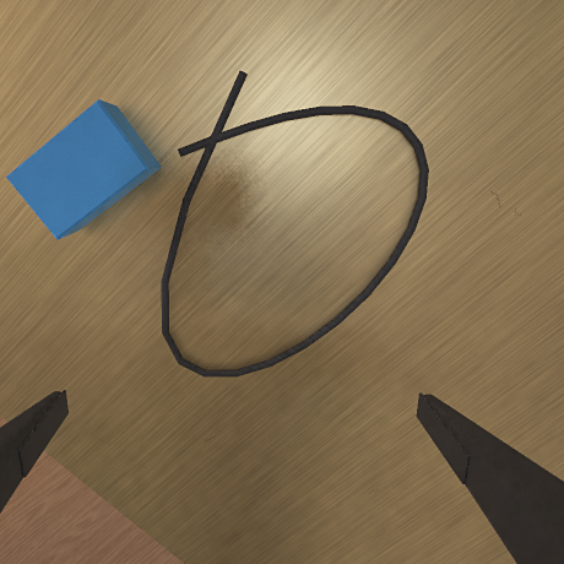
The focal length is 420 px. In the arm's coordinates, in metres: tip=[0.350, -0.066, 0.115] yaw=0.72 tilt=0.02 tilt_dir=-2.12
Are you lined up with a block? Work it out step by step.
Block: at (83, 169)
Where the gripper would land: (243, 306)
Gap right in the image ≈ -0.066 m
Gap up in the image ≈ 0.070 m
Image right, in the arm's axes = (cos(yaw), sin(yaw)) = (cos(0.72), sin(0.72)) = (0.752, 0.659)
Image up, in the arm's axes = (-sin(yaw), cos(yaw)) = (-0.659, 0.752)
Move = gap right * image right + gap up * image up = -0.066 * (0.752, 0.659) + 0.070 * (-0.659, 0.752) = (-0.096, 0.009) m
Target = tip + move = (0.350, -0.066) + (-0.096, 0.009) = (0.254, -0.057) m
Length of the move = sqrt((-0.096)^2 + 0.009^2) = 0.096 m
Lined up (within 0.02 m)? 0.096 >= 0.02, so no
